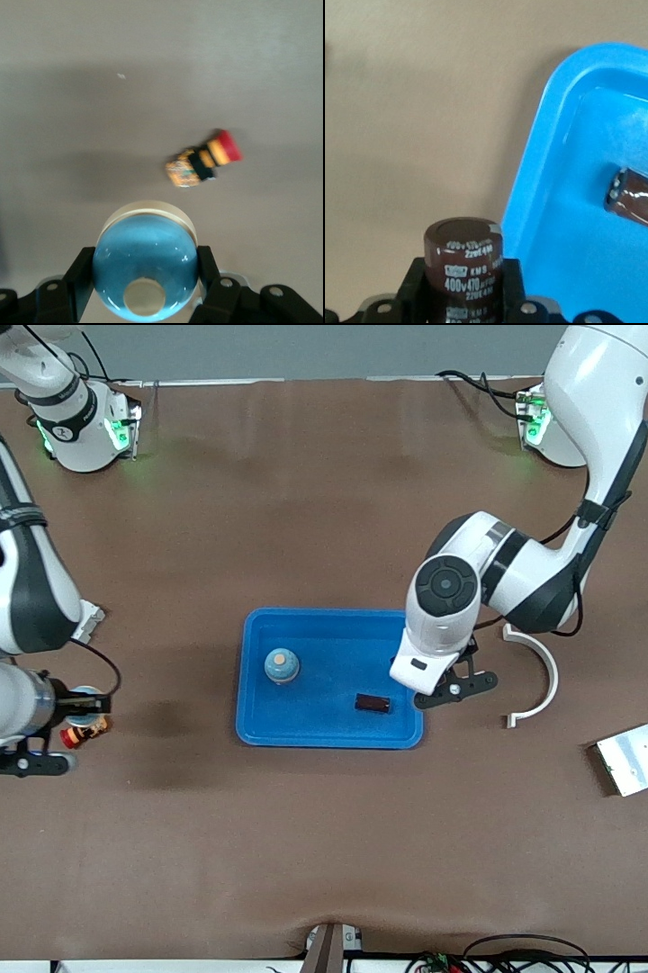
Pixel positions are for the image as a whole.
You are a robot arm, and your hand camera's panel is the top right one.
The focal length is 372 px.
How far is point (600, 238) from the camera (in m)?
0.25
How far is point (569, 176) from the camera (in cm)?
24.2
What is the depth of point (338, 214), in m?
0.27
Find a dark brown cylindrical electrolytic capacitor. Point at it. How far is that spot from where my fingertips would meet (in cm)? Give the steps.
Where the fingertips would meet: pixel (465, 292), depth: about 16.4 cm
Dark brown cylindrical electrolytic capacitor: pixel (464, 288), depth: about 13.0 cm
Ahead = object depth - fingertip depth = 13.0 - 16.4 = -3.4 cm
Right of the fingertips: about 0.2 cm
Down from the fingertips: about -1.4 cm
Total distance = sqrt(ahead^2 + right^2 + down^2) = sqrt((-3.4)^2 + 0.2^2 + (-1.4)^2) = 3.7 cm
